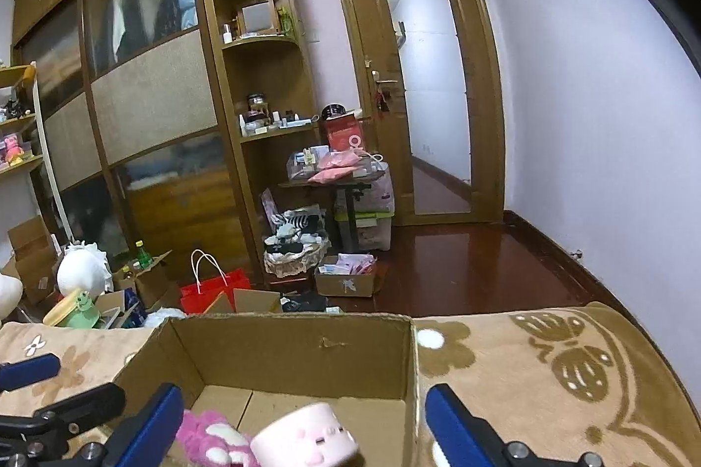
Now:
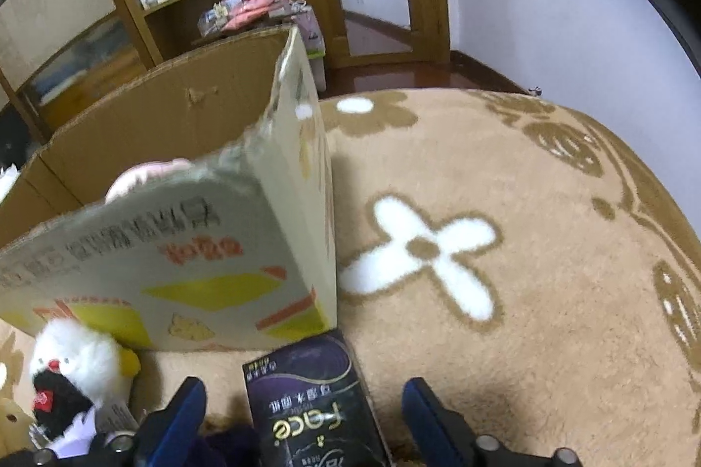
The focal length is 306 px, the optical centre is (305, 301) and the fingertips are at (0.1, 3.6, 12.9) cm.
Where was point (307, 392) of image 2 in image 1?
out of view
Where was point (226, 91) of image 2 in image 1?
[352, 349]
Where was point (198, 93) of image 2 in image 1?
[330, 342]
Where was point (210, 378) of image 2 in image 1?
out of view
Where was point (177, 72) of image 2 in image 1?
[317, 323]
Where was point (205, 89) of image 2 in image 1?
[336, 342]
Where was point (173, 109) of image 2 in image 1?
[307, 344]
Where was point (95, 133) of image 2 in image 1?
[234, 333]
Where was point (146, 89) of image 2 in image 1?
[289, 323]
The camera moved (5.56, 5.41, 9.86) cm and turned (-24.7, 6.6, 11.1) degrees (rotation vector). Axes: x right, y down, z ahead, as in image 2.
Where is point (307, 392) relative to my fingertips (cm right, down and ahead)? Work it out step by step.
Match in image 1: out of view, so can't triangulate
Depth ~ 11.3 cm
Right of the camera = (x - centre x) * depth / focal length = (307 - 305) * 11.3 / 306 = 0.1 cm
Down from the camera = (y - centre y) * depth / focal length = (392 - 301) * 11.3 / 306 = 3.4 cm
From the fingertips = (right, down, depth) - fingertips = (0.1, 3.4, 11.3) - (0.1, 3.6, 12.9) = (0.0, -0.2, -1.6) cm
Between the fingers? yes
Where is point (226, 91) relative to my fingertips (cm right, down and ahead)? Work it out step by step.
Match in image 1: (352, 349)
Lens distortion: too large to triangulate
Depth ~ 15.4 cm
Right of the camera ~ -4.9 cm
Down from the camera ~ -13.2 cm
From the fingertips = (right, down, depth) - fingertips = (-4.9, -13.2, 15.4) - (0.1, 3.6, 12.9) = (-5.0, -16.8, 2.5) cm
Between the fingers? no
